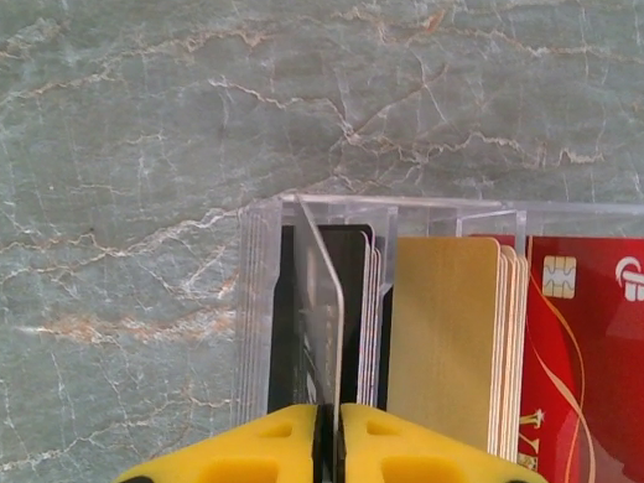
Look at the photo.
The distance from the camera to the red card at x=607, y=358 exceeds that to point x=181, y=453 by five centimetres.
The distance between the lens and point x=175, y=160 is nineteen centimetres.
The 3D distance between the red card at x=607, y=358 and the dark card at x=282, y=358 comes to nine centimetres.
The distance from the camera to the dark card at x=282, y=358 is fourteen centimetres.
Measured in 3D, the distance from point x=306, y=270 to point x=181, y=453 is seven centimetres.
